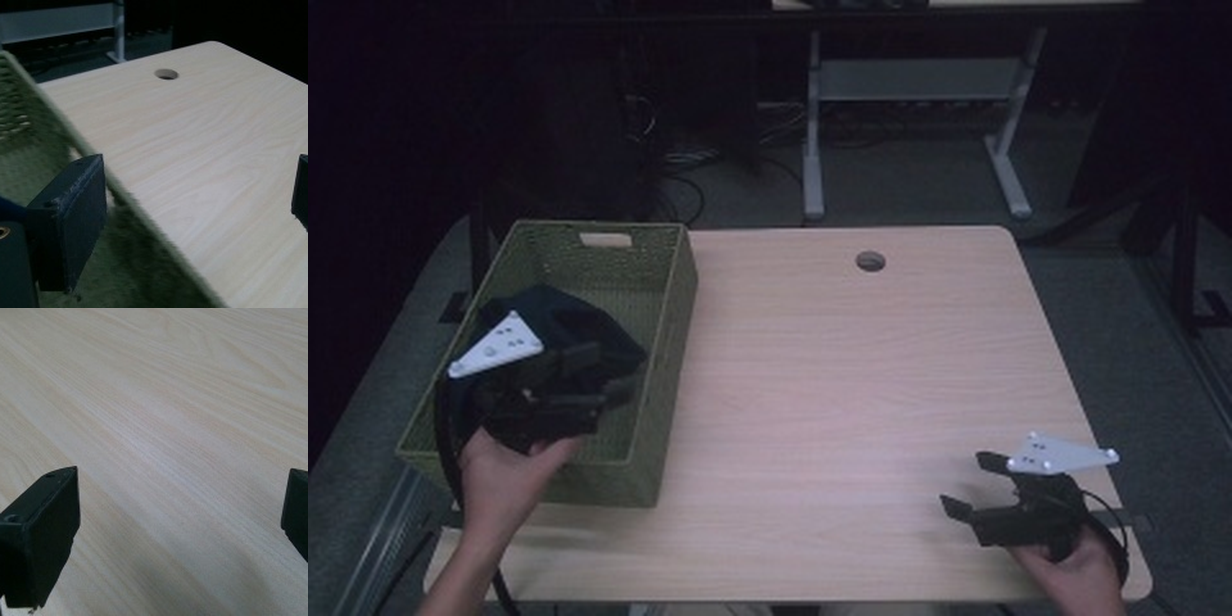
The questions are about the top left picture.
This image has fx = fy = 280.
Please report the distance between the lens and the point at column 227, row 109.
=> 0.494 metres.
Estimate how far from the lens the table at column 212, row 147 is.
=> It's about 0.416 metres away.
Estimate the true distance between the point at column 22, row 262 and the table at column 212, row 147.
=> About 0.378 metres, straight-line.
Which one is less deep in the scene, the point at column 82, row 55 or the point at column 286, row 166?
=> The point at column 286, row 166 is nearer.
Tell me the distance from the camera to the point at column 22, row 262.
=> Roughly 0.058 metres.
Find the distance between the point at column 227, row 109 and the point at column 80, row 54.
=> The distance is about 1.867 metres.
